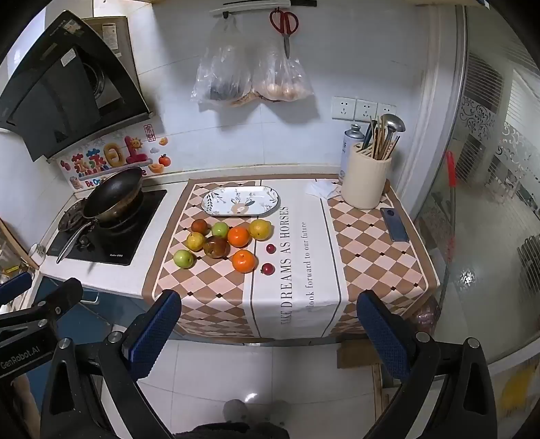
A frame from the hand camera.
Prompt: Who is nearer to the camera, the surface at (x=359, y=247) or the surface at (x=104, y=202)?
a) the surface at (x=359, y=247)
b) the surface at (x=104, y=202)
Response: a)

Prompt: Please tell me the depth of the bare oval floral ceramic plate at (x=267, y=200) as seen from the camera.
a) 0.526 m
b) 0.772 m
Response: b)

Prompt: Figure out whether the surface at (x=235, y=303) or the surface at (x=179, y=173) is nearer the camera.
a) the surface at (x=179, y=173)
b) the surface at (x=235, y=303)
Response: b)

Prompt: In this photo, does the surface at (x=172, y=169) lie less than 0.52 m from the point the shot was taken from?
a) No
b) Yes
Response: a)

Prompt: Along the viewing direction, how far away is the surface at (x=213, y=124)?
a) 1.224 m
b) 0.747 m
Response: b)

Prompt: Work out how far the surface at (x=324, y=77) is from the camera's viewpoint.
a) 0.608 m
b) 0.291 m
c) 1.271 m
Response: a)

